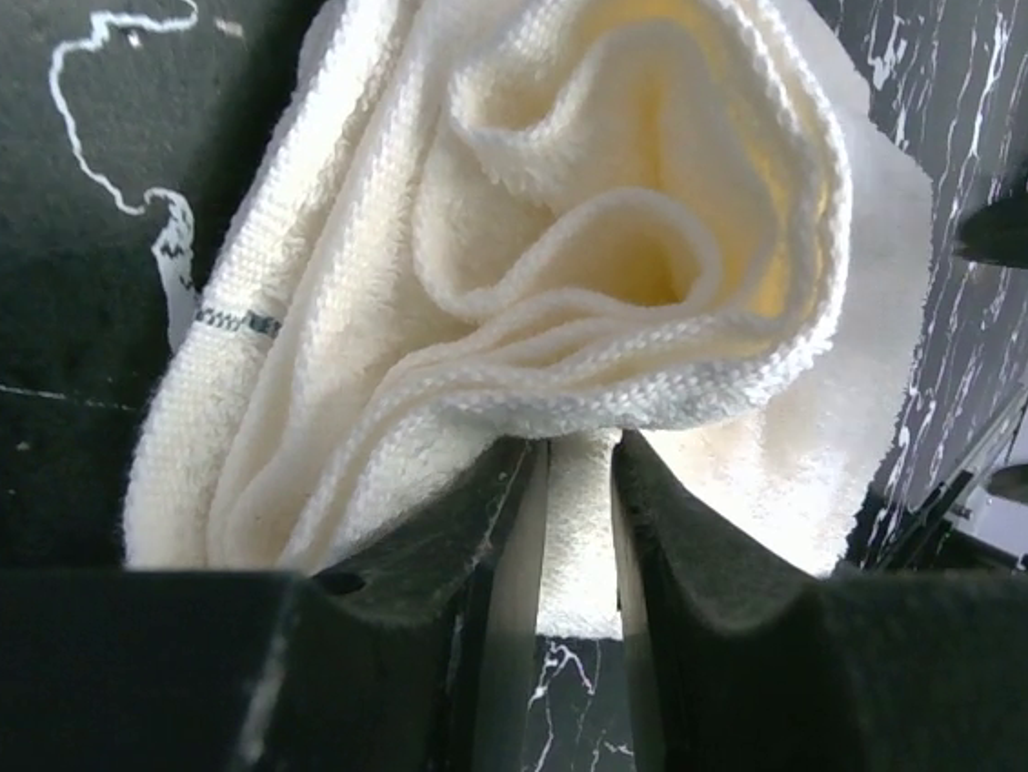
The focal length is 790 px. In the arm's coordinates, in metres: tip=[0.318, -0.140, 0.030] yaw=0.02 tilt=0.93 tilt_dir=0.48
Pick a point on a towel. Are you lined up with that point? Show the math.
Towel: at (579, 230)
Spot straight below the gripper: (574, 441)
Offset right in the image ≈ -0.011 m
Offset up in the image ≈ 0.048 m
Image right, in the arm's axes = (cos(yaw), sin(yaw)) = (cos(0.02), sin(0.02)) = (1.000, 0.020)
Image up, in the arm's axes = (-sin(yaw), cos(yaw)) = (-0.020, 1.000)
Move = offset right × image right + offset up × image up = -0.011 × (1.000, 0.020) + 0.048 × (-0.020, 1.000) = (-0.012, 0.048) m
New position = tip + move = (0.318, -0.140) + (-0.012, 0.048) = (0.306, -0.092) m
Length of the move = √((-0.012)² + 0.048²) = 0.049 m
Lined up (within 0.02 m)? 0.049 ≥ 0.02, so no
